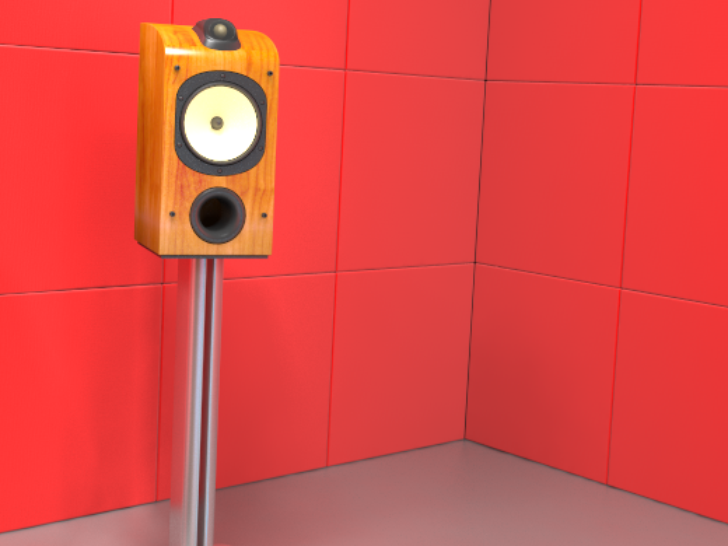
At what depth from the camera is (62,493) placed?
267cm

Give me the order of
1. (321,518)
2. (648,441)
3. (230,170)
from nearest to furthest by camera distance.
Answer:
(230,170) < (321,518) < (648,441)

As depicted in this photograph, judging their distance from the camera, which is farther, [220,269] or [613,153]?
[613,153]

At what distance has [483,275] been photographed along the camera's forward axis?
11.2 feet

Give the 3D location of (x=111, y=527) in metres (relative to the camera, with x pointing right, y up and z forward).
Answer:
(-0.54, -0.54, 2.66)

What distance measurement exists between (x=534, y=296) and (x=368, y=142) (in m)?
0.61

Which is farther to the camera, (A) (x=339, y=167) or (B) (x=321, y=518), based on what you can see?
(A) (x=339, y=167)

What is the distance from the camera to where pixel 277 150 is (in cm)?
293

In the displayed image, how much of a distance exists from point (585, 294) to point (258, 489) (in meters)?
0.95

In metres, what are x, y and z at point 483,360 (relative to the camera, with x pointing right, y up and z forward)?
(0.33, -0.24, 3.42)

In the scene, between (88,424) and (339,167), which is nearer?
(88,424)

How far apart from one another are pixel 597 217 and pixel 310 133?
75cm

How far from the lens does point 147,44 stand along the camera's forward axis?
2.24m

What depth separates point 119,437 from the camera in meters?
2.75

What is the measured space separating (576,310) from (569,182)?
1.07ft

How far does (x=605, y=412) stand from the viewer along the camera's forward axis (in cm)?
311

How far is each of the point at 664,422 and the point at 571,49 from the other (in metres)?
0.96

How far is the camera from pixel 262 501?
287cm

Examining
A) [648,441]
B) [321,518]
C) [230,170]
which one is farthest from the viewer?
[648,441]

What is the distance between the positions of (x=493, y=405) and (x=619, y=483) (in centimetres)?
45

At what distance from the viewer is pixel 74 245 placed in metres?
2.61

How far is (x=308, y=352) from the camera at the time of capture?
10.1ft

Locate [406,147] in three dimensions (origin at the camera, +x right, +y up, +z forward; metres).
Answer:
(0.11, 0.32, 3.20)
